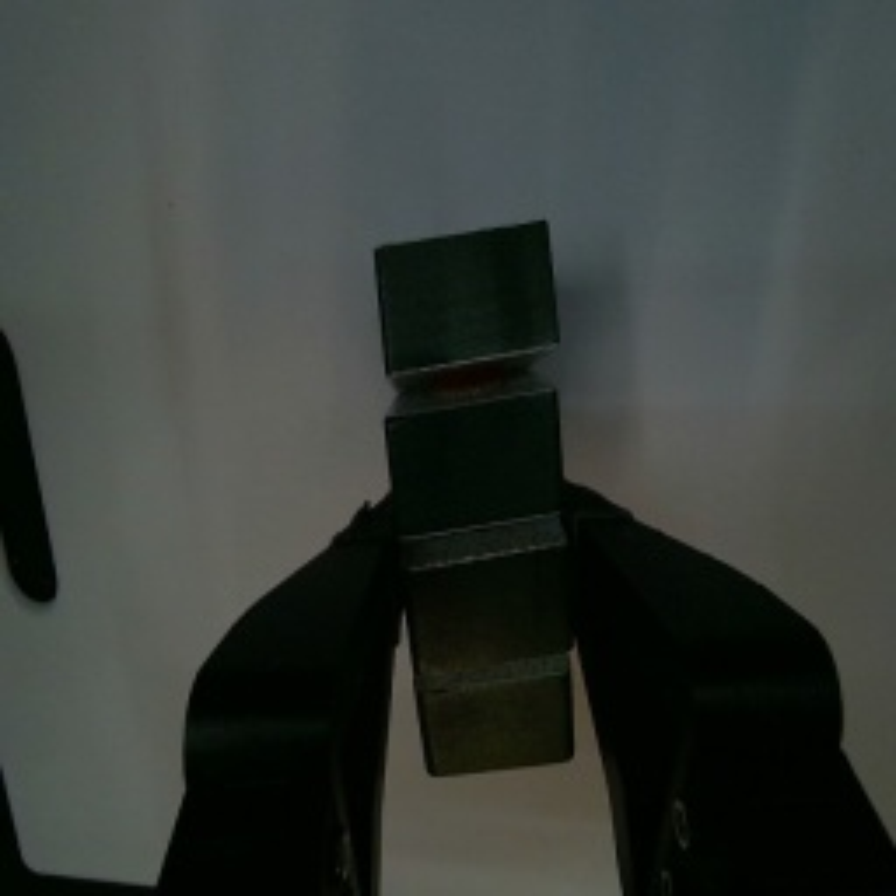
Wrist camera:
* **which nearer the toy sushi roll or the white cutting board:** The toy sushi roll
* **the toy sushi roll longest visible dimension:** 0.03 meters
